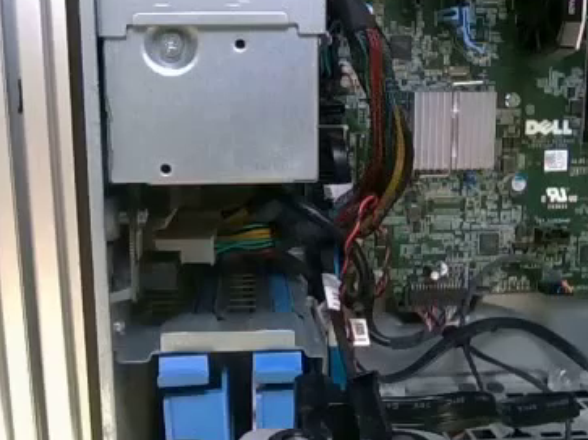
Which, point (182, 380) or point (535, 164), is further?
point (535, 164)

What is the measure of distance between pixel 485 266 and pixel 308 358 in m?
0.175

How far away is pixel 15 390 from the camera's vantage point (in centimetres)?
36.3

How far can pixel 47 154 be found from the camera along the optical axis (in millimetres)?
346

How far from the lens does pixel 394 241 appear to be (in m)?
0.350

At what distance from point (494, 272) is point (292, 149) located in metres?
0.208

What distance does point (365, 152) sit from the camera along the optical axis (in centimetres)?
33.7

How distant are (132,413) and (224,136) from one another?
0.100 meters

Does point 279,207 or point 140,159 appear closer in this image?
point 140,159

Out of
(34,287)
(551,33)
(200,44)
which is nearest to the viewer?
(200,44)

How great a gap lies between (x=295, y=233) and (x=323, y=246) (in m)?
0.014

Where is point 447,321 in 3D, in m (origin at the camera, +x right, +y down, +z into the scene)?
(0.085, 0.056, 0.357)

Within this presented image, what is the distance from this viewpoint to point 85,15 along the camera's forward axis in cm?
17.3

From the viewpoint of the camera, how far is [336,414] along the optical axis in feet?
0.467

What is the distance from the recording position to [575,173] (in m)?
0.354

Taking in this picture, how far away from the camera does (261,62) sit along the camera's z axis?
186mm

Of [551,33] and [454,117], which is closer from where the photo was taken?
[551,33]

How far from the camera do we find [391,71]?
0.266 metres

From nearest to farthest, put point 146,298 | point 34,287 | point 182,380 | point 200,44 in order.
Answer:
point 200,44
point 182,380
point 146,298
point 34,287

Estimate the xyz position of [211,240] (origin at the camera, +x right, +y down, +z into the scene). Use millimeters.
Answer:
(-34, 8, 260)

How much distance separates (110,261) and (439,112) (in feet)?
0.647

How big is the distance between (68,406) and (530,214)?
0.927ft

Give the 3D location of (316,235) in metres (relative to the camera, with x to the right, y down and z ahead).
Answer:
(0.010, 0.007, 0.291)
